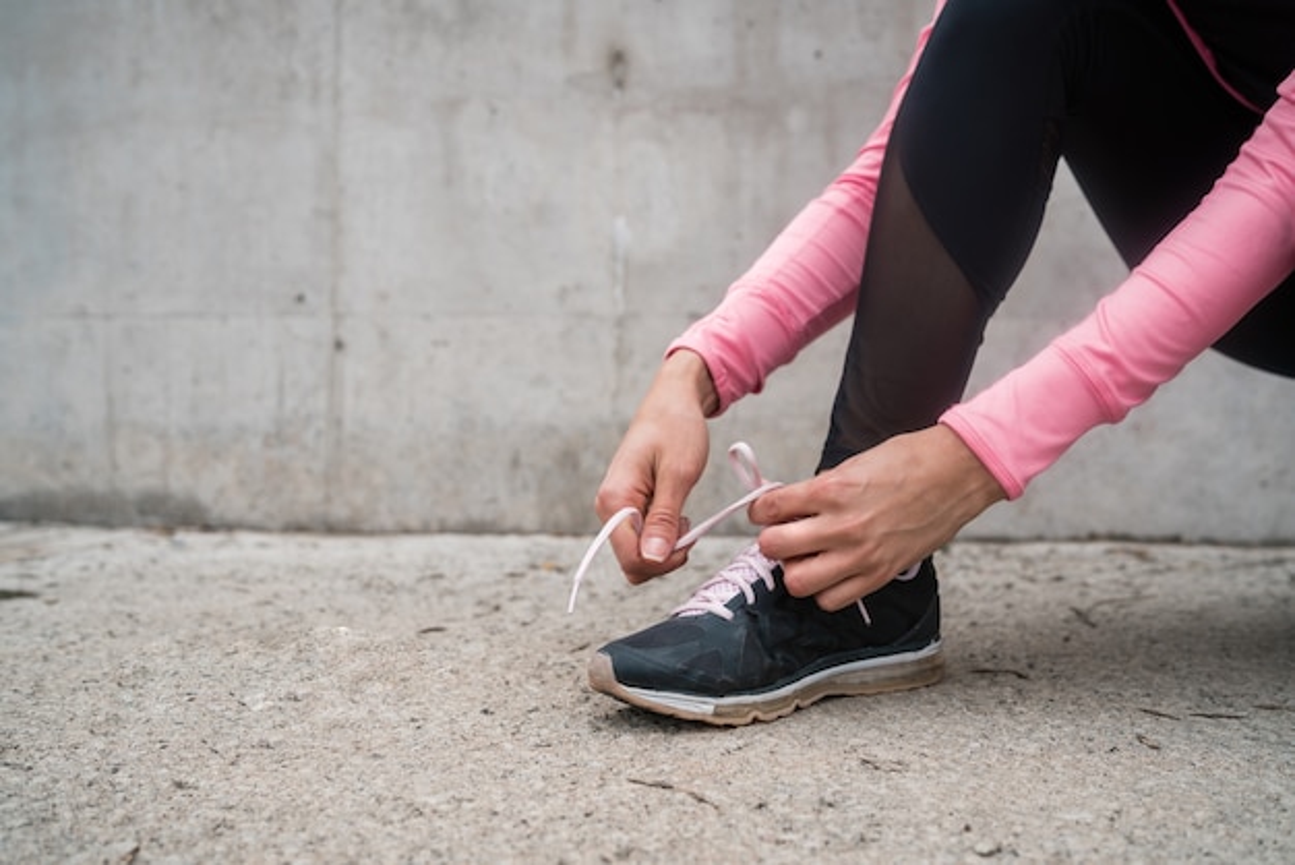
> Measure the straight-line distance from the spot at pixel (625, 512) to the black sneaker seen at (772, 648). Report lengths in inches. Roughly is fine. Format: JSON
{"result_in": 6}
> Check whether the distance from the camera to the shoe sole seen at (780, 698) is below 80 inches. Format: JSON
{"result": true}
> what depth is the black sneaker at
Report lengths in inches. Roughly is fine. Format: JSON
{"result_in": 41}
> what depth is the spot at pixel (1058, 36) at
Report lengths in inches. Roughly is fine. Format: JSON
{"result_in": 41}
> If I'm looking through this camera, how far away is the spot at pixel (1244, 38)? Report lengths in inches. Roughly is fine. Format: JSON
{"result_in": 41}
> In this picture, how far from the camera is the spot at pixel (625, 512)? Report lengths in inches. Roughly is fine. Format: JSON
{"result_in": 40}
